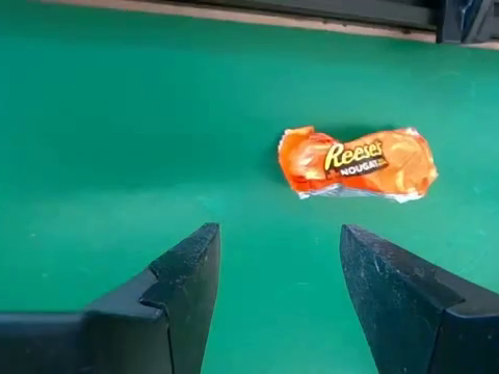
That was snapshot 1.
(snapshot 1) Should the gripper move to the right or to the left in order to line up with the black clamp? Right
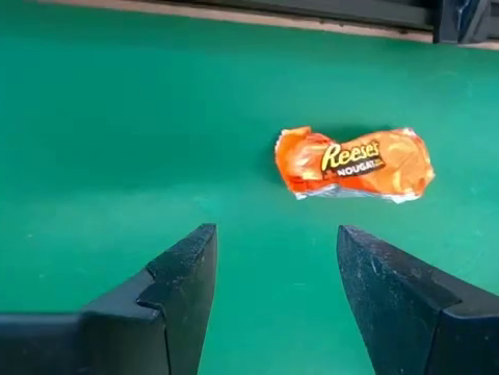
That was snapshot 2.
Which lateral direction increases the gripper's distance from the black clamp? Left
